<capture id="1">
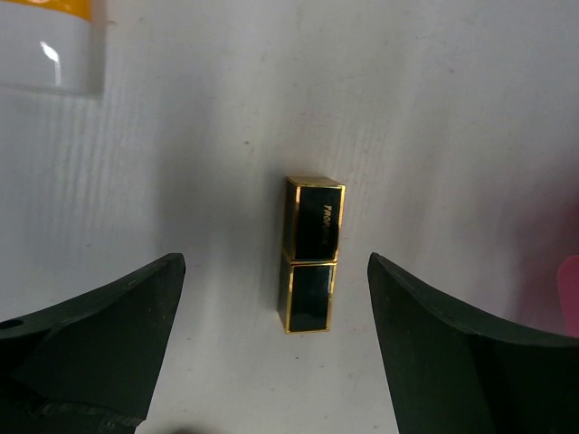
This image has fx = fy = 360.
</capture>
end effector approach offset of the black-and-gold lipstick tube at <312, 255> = 0.4 inches
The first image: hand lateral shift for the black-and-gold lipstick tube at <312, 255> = Right by 0.7 inches
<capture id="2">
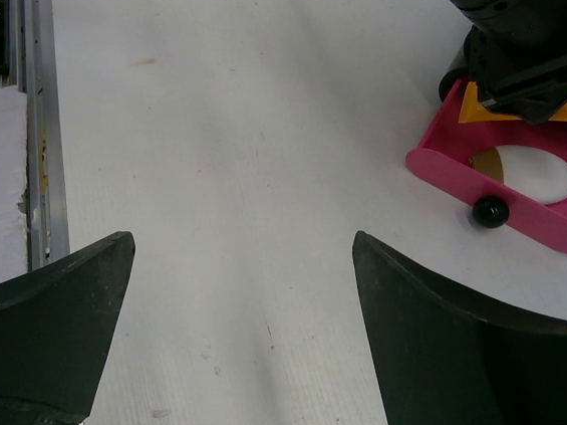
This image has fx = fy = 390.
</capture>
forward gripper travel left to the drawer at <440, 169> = 7.0 inches
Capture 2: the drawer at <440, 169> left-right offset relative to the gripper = Right by 7.0 inches
